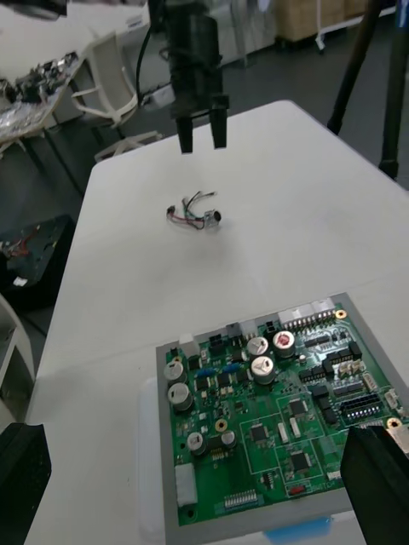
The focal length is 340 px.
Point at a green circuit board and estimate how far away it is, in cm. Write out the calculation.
Pixel: (294, 434)
Opposite edges: (172, 433), (388, 383)
Apparent size = sqrt((388 - 172)^2 + (433 - 383)^2) = 222 px
Physical size: about 17.0 cm
Distance from the camera = focal length * physical size / apparent size = 340 * 17.0 / 222 = 26.0 cm
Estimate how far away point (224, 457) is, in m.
0.244
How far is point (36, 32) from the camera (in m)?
3.885
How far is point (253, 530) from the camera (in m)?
0.210
